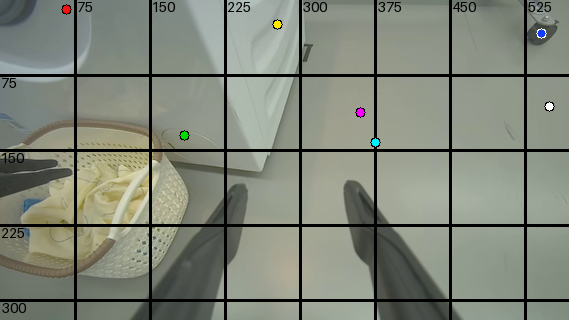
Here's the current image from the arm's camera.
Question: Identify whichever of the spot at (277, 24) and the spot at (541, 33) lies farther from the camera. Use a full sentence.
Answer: From the camera's viewpoint, the farther of the spot at (277, 24) and the spot at (541, 33) is the spot at (541, 33).

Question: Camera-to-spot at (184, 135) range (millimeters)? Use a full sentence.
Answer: From where the picture was taken, the spot at (184, 135) is about 400 millimetres away.

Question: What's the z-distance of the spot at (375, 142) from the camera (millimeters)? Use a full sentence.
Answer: The distance from the camera to the spot at (375, 142) is 485 millimetres.

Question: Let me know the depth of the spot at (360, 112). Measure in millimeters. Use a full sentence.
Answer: In this image, the depth of the spot at (360, 112) is roughly 531 millimetres.

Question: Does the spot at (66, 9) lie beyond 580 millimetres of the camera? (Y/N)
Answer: N

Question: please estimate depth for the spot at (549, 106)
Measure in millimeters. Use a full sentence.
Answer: The z-distance from the camera to the spot at (549, 106) is 467 millimetres.

